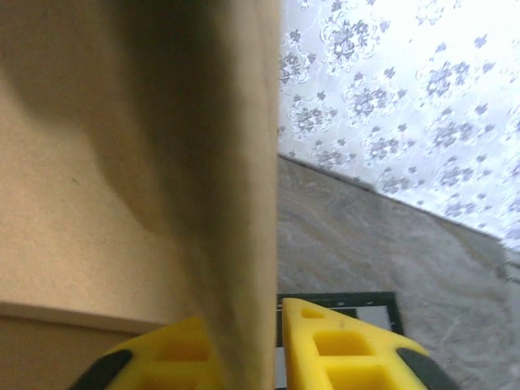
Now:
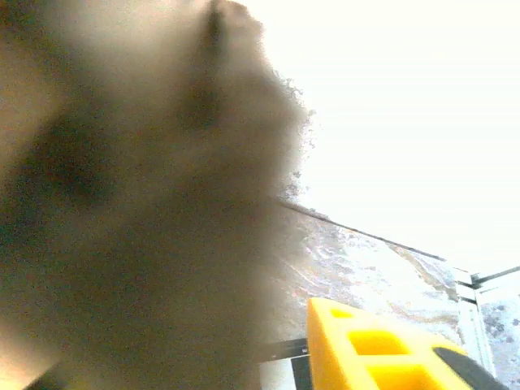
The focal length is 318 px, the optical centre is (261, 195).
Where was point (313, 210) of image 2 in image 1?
[357, 179]
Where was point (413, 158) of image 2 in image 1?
[462, 124]
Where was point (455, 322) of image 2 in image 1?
[502, 300]
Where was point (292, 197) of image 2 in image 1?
[336, 165]
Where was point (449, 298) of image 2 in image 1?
[497, 277]
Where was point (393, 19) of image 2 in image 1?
out of view
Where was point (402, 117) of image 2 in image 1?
[451, 79]
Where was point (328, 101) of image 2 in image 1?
[375, 63]
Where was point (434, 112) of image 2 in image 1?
[486, 72]
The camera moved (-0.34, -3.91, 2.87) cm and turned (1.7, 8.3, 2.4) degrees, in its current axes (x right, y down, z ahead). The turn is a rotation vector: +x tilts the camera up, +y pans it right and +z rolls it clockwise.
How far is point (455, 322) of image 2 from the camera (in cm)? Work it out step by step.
Match in image 1: (502, 300)
Lens distortion: small
Corrected for the turn = (502, 300) rotated by (-1.7, -8.3, -2.4) degrees = (442, 292)
Disparity in y = 292 - 322 = -30 px
Pixels from centre = 292 - 195 = 97 px
Depth = (focal length · move down - pixels from centre · move ahead) / disparity = (318 · (-3.91) - 97 · 2.87) / (-30) = (-1243.38 - 278.39) / (-30) = -1521.77 / (-30) = 50.7 cm
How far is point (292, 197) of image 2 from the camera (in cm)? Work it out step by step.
Match in image 1: (336, 165)
Lens distortion: small
Corrected for the turn = (336, 165) rotated by (-1.7, -8.3, -2.4) degrees = (287, 173)
Disparity in y = 173 - 197 = -24 px
Pixels from centre = 173 - 195 = -22 px
Depth = (focal length · move down - pixels from centre · move ahead) / disparity = (318 · (-3.91) - (-22) · 2.87) / (-24) = (-1243.38 - (-63.14)) / (-24) = -1180.24 / (-24) = 49.2 cm
